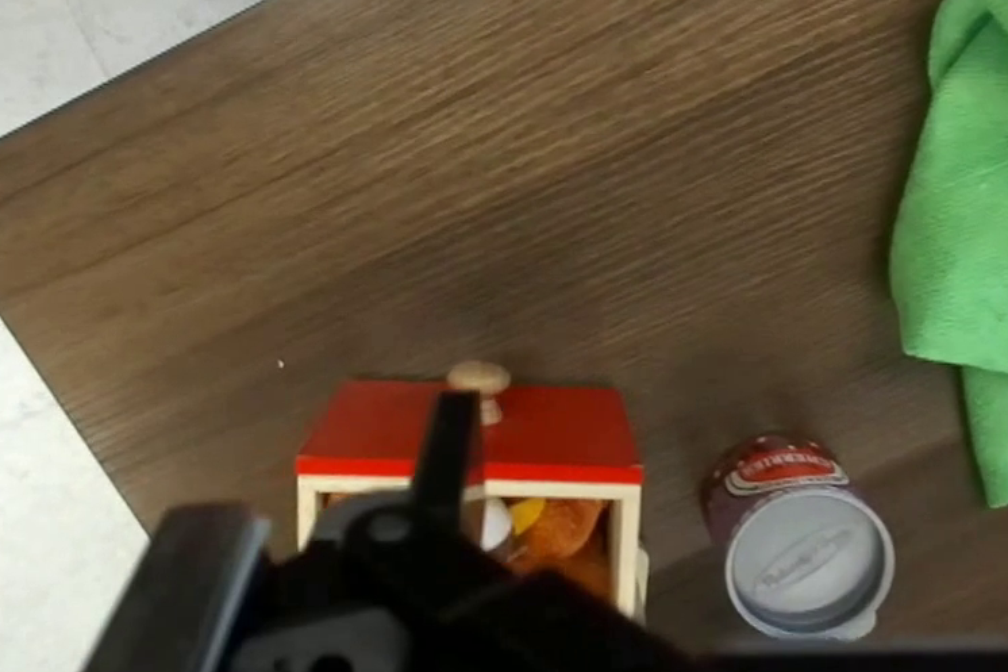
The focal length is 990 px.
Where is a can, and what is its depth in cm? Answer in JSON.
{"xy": [807, 541], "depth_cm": 38.2}
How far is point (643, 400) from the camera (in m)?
0.42
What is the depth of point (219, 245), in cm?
39.3
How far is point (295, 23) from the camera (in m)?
0.37
